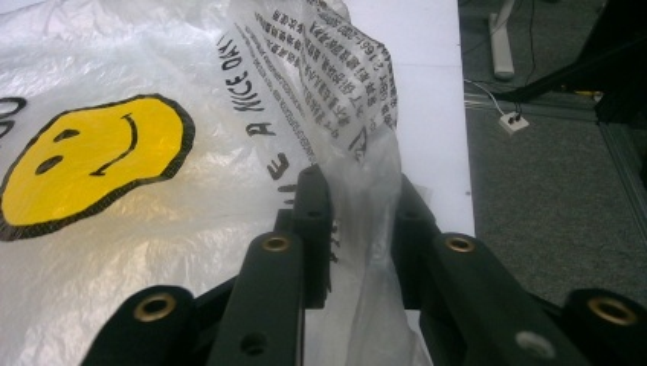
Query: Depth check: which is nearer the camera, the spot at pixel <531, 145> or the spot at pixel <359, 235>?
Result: The spot at pixel <359, 235>.
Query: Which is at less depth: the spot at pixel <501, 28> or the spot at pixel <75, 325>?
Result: The spot at pixel <75, 325>.
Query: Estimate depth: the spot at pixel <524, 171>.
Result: 110.5 centimeters.
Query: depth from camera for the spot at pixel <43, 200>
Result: 15.1 centimeters.
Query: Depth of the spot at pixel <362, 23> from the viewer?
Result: 24.3 centimeters.
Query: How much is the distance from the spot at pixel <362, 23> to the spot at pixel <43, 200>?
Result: 22.1 centimeters.
